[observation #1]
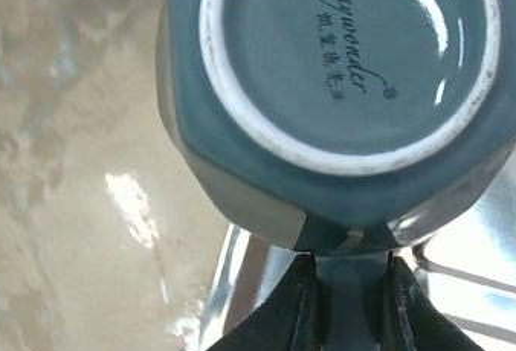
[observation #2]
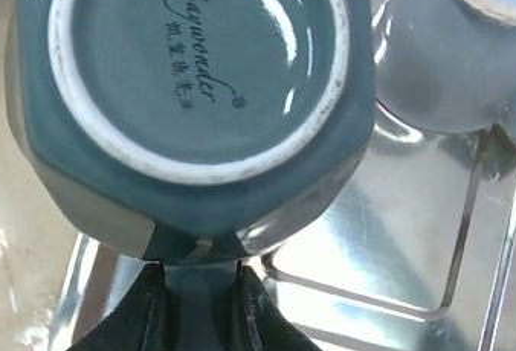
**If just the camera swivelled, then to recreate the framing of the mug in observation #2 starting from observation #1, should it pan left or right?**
right

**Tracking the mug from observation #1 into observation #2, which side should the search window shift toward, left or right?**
left

